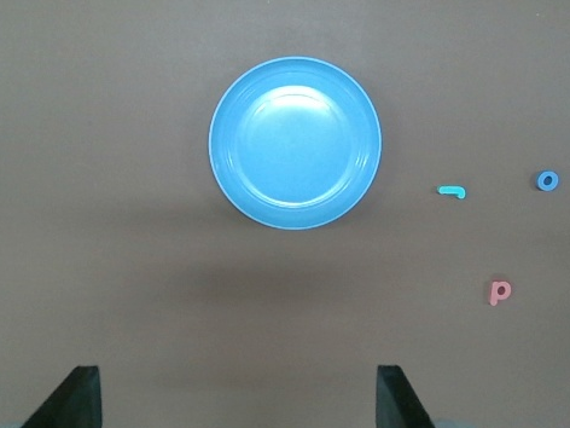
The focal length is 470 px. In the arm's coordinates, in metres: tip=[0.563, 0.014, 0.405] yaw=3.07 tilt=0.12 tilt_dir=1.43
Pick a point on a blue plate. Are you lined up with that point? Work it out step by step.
Blue plate: at (294, 132)
Spot straight below the gripper: (263, 181)
Offset right in the image ≈ 0.038 m
Offset up in the image ≈ 0.057 m
Image right, in the arm's axes = (cos(yaw), sin(yaw)) = (cos(3.07), sin(3.07)) = (-0.997, 0.072)
Image up, in the arm's axes = (-sin(yaw), cos(yaw)) = (-0.072, -0.997)
Move = offset right × image right + offset up × image up = 0.038 × (-0.997, 0.072) + 0.057 × (-0.072, -0.997) = (-0.042, -0.054) m
Goal = tip + move = (0.563, 0.014) + (-0.042, -0.054) = (0.521, -0.040) m
Distance to move = √((-0.042)² + (-0.054)²) = 0.068 m
Lined up (within 0.02 m)? 0.068 ≥ 0.02, so no
